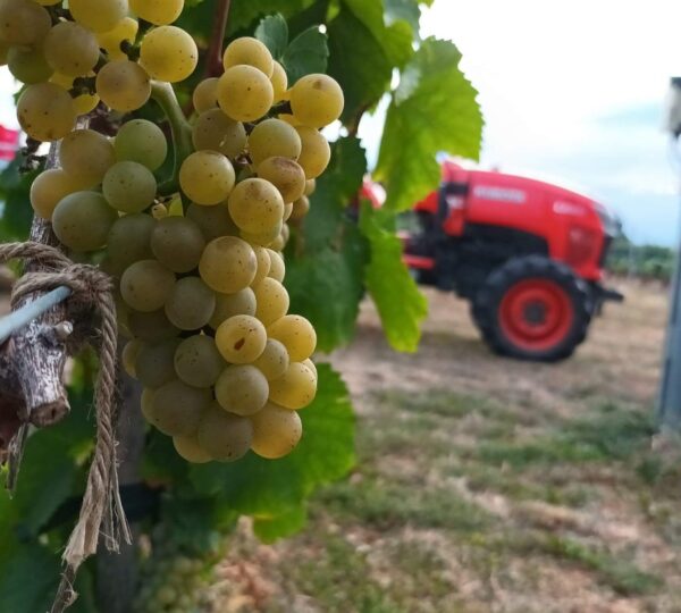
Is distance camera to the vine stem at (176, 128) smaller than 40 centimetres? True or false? True.
